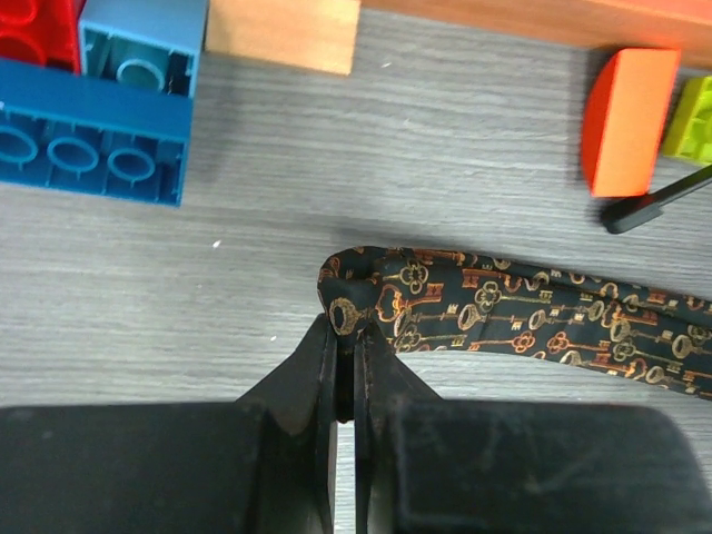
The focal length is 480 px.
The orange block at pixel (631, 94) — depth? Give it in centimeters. about 17.9 cm
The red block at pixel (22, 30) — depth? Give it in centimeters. about 12.9 cm
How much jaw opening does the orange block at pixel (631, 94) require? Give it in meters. about 0.029 m
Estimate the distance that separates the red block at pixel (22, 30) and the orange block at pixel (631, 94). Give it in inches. about 7.9 in
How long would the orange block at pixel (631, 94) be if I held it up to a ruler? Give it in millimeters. about 54 mm
